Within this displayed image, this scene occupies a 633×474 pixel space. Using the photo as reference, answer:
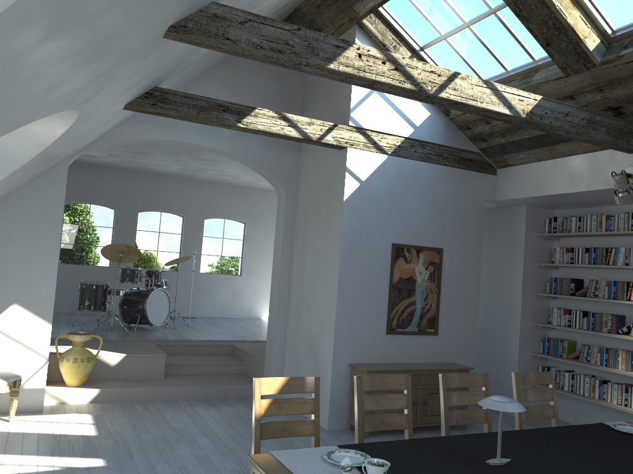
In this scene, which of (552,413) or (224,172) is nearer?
(552,413)

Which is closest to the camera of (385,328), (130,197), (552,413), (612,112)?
(552,413)

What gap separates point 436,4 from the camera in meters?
5.67

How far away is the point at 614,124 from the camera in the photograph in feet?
16.6

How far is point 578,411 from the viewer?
6891mm

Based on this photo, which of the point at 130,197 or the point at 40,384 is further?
the point at 130,197

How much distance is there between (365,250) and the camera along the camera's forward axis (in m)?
6.14

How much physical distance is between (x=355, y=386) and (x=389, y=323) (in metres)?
2.52

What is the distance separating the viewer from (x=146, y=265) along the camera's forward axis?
11404mm

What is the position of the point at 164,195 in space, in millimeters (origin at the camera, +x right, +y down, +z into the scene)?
(-3193, -874, 11486)

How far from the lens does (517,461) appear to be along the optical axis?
3025mm

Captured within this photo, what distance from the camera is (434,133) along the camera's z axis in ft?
21.6

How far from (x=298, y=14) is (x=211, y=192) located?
19.7 feet

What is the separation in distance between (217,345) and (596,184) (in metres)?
5.60

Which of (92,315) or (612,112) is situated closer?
(612,112)

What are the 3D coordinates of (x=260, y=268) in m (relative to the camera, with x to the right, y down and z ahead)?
(-1.27, 0.72, 12.41)

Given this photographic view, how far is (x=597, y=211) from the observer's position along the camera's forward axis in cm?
692

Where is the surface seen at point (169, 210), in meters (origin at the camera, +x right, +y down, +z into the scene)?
(-3.10, -0.55, 11.53)

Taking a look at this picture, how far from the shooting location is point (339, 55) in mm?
3787

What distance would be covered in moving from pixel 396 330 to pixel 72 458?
3.51m

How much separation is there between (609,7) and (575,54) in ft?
1.43

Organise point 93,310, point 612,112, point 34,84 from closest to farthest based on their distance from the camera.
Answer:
point 34,84 < point 612,112 < point 93,310

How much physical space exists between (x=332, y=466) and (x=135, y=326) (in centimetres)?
730
